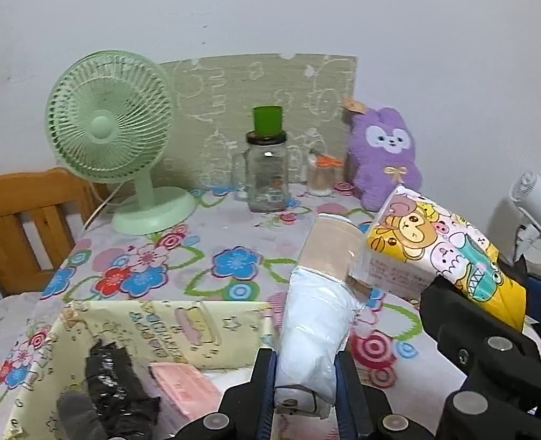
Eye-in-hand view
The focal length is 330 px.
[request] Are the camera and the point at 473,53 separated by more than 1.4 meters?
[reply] no
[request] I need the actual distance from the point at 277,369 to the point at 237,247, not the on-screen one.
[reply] 0.413 meters
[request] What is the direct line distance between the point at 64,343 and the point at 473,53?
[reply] 0.882 meters
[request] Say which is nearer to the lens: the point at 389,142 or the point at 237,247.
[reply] the point at 237,247
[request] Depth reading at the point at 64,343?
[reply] 0.240 meters
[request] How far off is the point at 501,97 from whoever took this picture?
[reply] 0.632 meters
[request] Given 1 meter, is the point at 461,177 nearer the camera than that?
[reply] yes
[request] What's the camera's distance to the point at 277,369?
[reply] 0.101 meters
